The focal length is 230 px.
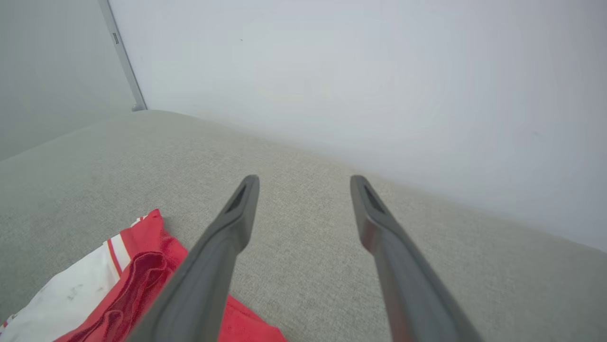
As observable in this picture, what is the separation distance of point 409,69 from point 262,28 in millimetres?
354

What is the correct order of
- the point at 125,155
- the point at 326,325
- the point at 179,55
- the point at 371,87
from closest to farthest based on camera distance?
the point at 326,325 → the point at 125,155 → the point at 371,87 → the point at 179,55

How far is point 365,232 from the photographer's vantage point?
8.5 cm

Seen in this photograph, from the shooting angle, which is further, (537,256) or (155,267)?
(537,256)

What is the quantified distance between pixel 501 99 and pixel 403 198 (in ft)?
0.862

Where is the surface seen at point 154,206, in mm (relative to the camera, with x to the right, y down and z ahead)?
(-198, 51, 308)

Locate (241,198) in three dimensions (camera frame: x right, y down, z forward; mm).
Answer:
(-24, 12, 91)

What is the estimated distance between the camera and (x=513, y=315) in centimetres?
20.6

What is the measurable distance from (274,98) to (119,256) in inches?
20.00

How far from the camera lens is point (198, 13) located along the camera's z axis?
0.625 m

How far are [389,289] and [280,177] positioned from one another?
307 mm

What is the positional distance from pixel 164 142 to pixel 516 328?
576 millimetres

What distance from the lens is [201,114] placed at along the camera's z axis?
0.830 metres

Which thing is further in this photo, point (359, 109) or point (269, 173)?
point (359, 109)

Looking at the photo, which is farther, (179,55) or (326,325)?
(179,55)

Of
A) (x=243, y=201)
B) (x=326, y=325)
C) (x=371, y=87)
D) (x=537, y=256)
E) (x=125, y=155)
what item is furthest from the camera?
(x=371, y=87)

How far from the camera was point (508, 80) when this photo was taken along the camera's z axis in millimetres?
375

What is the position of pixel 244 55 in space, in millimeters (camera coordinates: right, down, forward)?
(-151, -302, 615)

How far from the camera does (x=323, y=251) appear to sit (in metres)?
0.256

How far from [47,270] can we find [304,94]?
53.7cm

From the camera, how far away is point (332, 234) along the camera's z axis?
0.277 meters

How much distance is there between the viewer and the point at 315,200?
1.069 ft

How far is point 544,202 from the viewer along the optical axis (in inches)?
16.90
